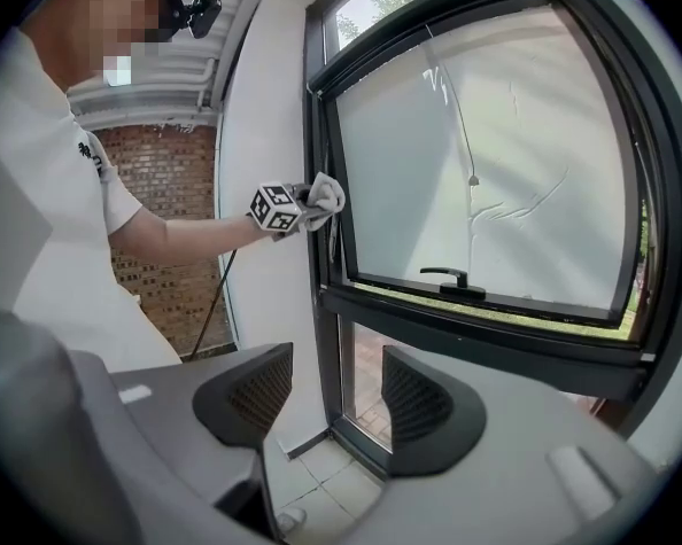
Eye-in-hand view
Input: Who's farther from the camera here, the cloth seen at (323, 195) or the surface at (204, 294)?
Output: The surface at (204, 294).
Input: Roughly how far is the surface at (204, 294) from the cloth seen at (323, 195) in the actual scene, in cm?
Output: 158 cm.
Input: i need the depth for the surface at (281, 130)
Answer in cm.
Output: 47 cm.
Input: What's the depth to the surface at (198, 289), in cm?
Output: 129 cm.
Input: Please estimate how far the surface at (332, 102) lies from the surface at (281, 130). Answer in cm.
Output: 22 cm.
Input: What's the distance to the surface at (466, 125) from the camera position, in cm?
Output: 26 cm.
